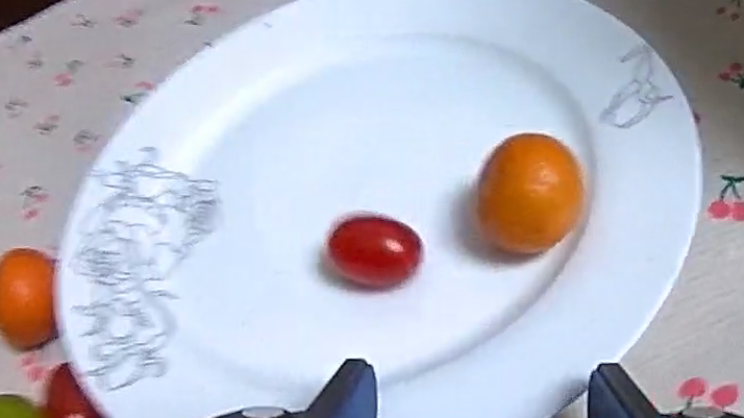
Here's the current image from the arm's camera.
the cherry tomato physical width: 2.7 centimetres
less depth (the white plate vs the small orange): the small orange
